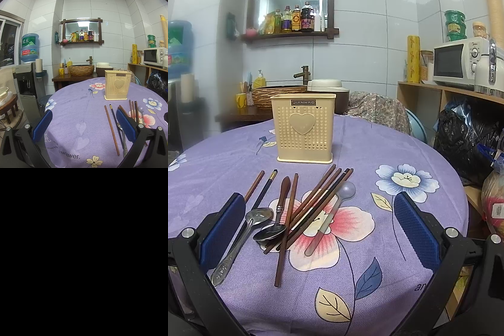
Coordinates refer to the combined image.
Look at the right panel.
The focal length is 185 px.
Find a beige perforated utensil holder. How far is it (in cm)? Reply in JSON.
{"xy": [303, 128], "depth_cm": 40.2}
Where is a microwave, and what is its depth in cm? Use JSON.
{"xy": [460, 62], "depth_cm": 67.6}
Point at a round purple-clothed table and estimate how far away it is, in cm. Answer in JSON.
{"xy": [409, 154], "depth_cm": 46.2}
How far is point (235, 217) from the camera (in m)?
0.088
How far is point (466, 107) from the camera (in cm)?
64.0
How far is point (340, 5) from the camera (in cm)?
117.3
